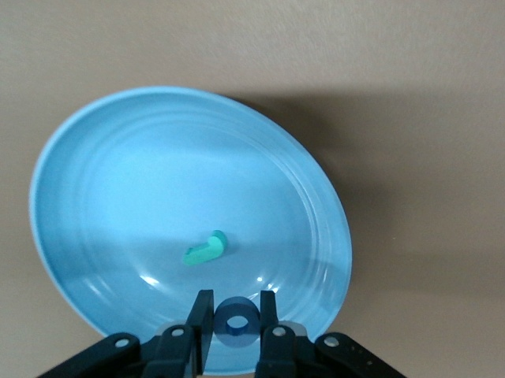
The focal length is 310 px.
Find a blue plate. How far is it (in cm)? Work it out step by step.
Location: (153, 168)
Edge pixels: (31, 215), (342, 211)
Apparent size = sqrt((342 - 31)^2 + (215 - 211)^2) = 311 px
Real size: about 18.6 cm
Depth = focal length * real size / apparent size = 310 * 18.6 / 311 = 18.5 cm
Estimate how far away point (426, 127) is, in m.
0.161
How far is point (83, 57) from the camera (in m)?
0.173
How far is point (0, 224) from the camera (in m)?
0.228
